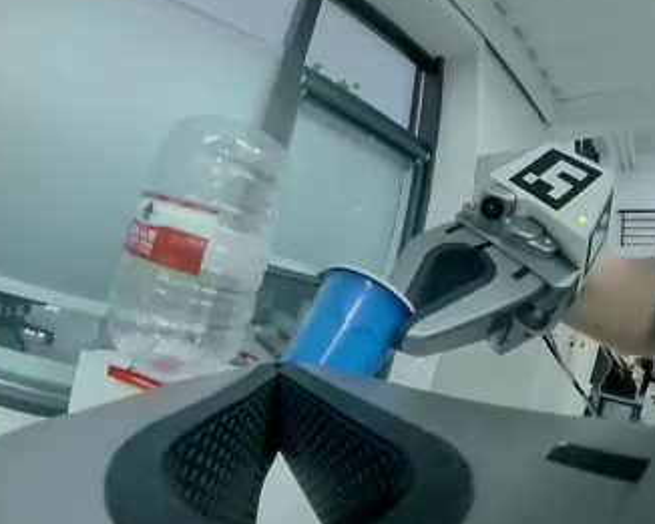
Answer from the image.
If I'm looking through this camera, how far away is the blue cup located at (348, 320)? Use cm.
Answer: 17.6 centimetres
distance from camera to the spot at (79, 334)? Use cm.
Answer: 82.5 centimetres
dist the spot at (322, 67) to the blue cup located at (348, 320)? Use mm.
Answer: 1399 millimetres
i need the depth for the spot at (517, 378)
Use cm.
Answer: 109.2 centimetres
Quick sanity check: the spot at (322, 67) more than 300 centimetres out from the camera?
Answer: nope
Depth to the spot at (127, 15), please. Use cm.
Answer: 73.0 centimetres
